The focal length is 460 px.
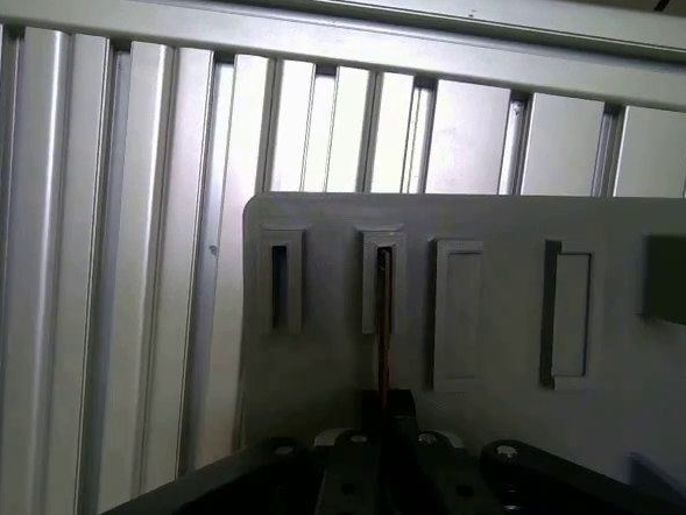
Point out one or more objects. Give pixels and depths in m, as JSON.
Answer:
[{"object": "ram", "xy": [384, 317], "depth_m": 0.170}]

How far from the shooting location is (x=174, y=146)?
0.180 m

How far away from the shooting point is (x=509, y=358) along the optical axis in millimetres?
181

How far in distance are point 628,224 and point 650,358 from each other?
0.056m

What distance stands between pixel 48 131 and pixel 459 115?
0.528 ft

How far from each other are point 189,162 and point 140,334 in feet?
0.235

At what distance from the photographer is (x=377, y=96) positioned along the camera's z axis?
18.3 centimetres

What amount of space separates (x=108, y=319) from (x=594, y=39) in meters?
0.225

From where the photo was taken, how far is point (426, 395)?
181mm

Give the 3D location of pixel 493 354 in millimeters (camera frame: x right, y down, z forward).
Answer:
(59, 38, 181)

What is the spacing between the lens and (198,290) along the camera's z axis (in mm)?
185

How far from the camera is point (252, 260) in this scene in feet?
0.585

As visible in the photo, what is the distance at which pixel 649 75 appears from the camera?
0.186 metres

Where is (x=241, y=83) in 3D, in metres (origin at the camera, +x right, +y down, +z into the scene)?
(-0.039, -0.068, 0.180)

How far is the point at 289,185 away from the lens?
0.600 feet
